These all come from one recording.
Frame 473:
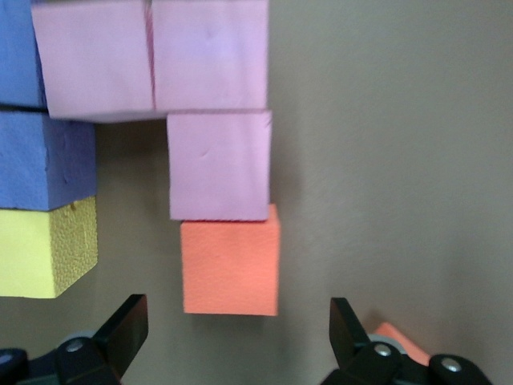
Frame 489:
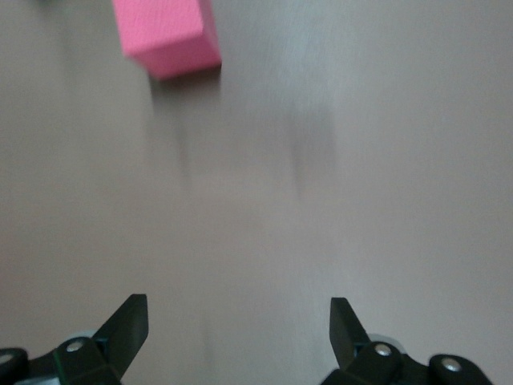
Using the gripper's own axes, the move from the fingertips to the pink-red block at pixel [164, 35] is 5.5 centimetres to the left, 16.8 centimetres up and 6.3 centimetres forward.
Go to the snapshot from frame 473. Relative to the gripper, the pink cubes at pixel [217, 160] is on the left.
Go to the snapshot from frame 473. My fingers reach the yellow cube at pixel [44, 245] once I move 12.4 centimetres to the left, 2.9 centimetres up and 3.1 centimetres forward.
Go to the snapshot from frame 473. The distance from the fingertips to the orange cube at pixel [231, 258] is 3.5 centimetres.
